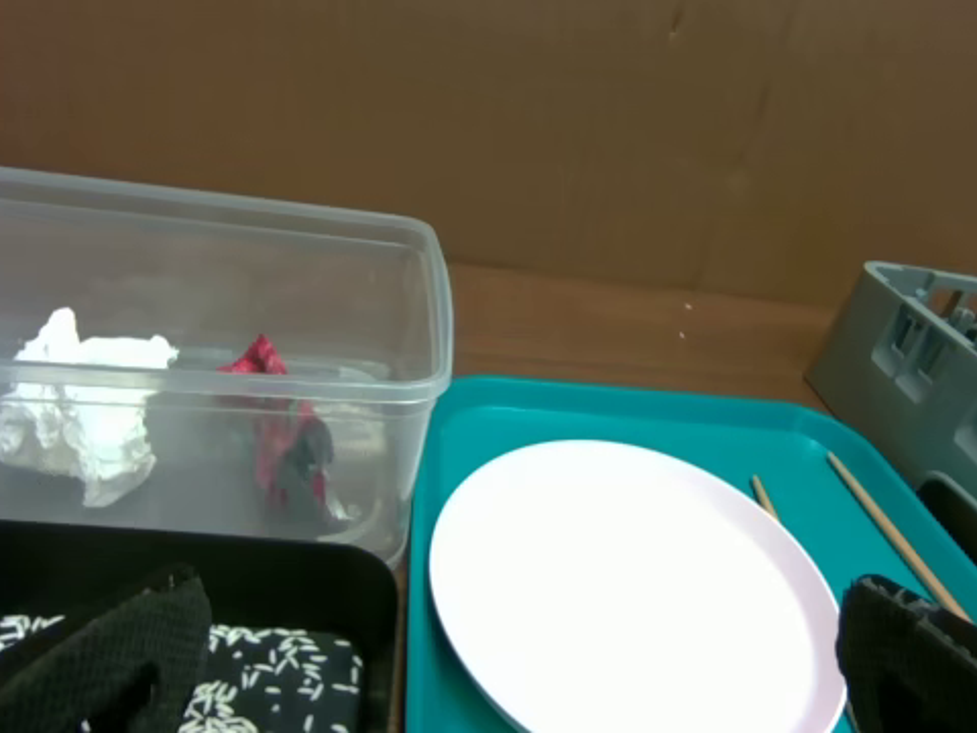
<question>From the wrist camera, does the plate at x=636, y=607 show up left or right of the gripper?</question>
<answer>Right, no doubt.</answer>
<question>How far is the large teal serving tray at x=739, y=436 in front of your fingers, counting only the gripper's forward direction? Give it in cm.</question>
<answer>About 31.1 cm, forward only.</answer>
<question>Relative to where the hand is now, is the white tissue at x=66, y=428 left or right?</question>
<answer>Easy: left.</answer>
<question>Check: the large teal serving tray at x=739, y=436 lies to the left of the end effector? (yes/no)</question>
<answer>no</answer>
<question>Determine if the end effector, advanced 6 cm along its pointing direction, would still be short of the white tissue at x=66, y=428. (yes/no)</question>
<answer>yes</answer>
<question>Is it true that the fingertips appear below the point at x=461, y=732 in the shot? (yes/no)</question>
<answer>No.</answer>
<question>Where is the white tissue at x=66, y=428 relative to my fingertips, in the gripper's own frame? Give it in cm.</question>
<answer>Using the gripper's own axes, the move from the fingertips to the white tissue at x=66, y=428 is 16.6 cm left, 5.1 cm down and 13.1 cm forward.</answer>
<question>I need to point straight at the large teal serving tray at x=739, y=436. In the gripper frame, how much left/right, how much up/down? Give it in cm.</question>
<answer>It's 14.3 cm right and 16.6 cm down in the gripper's frame.</answer>
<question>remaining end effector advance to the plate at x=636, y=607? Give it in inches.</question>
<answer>Looks like 5.9 in.</answer>
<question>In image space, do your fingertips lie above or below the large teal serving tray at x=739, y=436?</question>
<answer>The fingertips appear below the large teal serving tray at x=739, y=436 in the image.</answer>
